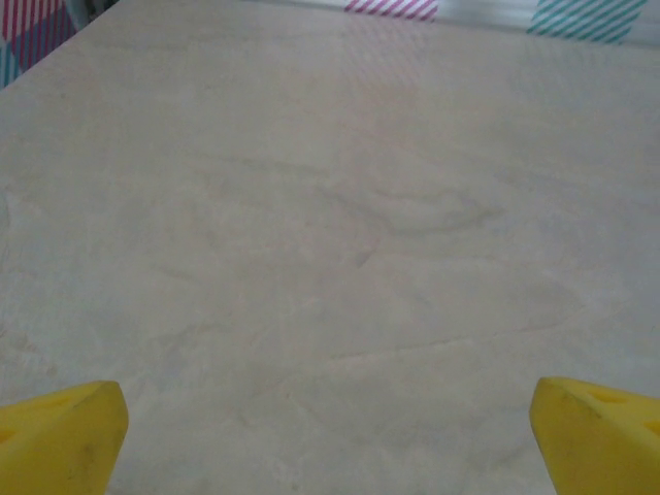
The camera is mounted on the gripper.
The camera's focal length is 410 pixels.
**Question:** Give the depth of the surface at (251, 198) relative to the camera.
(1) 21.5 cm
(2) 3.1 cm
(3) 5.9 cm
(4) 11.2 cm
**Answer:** 1

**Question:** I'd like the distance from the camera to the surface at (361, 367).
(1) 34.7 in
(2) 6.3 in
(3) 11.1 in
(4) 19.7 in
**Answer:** 2

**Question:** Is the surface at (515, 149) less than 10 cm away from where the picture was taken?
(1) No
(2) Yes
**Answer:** 1

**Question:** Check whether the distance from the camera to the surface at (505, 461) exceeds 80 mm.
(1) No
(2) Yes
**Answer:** 2

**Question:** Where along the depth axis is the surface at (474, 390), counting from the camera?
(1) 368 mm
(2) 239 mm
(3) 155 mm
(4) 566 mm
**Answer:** 3

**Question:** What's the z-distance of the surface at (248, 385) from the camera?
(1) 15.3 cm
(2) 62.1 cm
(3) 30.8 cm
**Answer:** 1

